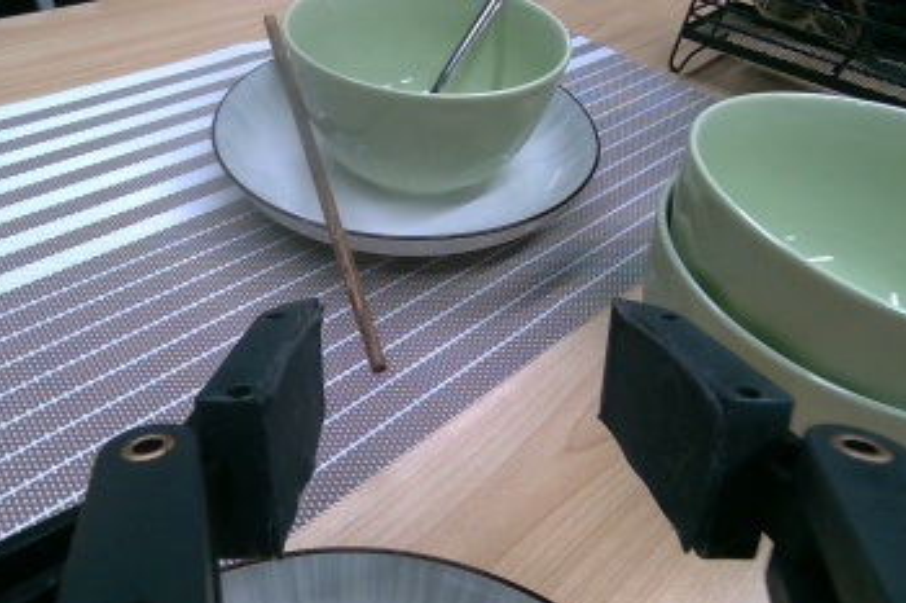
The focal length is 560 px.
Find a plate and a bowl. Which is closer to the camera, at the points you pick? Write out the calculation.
Plate: pixel (327, 583), depth ≈ 13.9 cm
Bowl: pixel (425, 143), depth ≈ 24.7 cm
Comparison: 13.9 < 24.7
Closer to the camera: plate
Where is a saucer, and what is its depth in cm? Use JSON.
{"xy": [467, 210], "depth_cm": 28.3}
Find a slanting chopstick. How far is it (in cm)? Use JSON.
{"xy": [350, 283], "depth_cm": 24.6}
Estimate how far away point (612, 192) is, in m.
0.311
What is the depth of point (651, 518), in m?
0.191
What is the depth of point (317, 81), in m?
0.244
